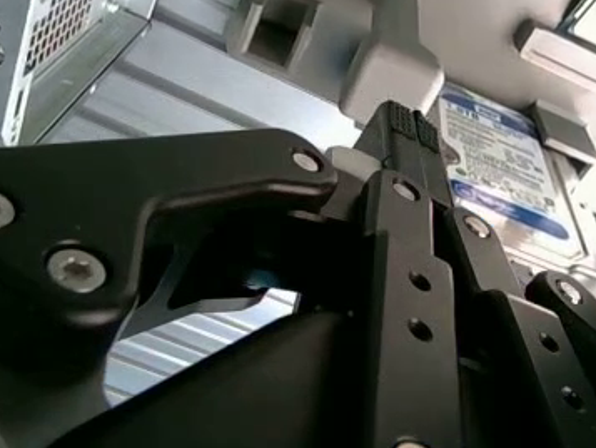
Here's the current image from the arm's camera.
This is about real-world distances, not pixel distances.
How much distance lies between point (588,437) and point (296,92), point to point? The estimated distance from point (296,92) to point (588,437) is 32.3 centimetres.
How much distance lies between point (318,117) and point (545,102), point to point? The estimated distance from point (545,102) to point (318,117) is 13.1 centimetres.
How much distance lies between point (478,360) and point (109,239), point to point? The estimated distance from point (109,239) to point (478,360) is 5.6 centimetres.
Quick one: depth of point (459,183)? The distance from the camera to point (459,183) is 27.1 centimetres.
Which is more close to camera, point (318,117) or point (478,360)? Of point (318,117) and point (478,360), the camera is closer to point (478,360).
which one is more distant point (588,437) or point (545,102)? Comparing how far point (588,437) and point (545,102) are from the camera, the farther is point (545,102).
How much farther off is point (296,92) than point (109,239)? The distance from the camera to point (296,92) minus the distance to point (109,239) comes out to 30.3 centimetres.
